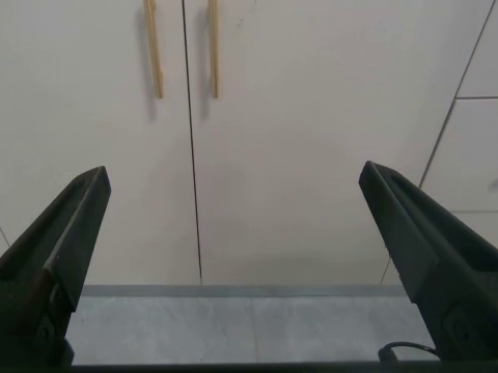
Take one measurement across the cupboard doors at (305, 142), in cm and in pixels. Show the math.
True size ~ 35.5 cm
Opposite edges: (195, 142), (434, 142)
Size in pixels = 434 - 195 = 239 px
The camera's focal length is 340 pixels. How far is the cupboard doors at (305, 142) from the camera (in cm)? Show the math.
Distance from the camera = focal length * true size / size in pixels = 340 * 35.5 / 239 = 50.5 cm
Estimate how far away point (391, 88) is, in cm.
45.2
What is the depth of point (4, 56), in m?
0.43
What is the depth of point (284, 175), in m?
0.54
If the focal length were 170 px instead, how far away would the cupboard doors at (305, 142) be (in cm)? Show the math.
Distance from the camera = focal length * true size / size in pixels = 170 * 35.5 / 239 = 25.3 cm
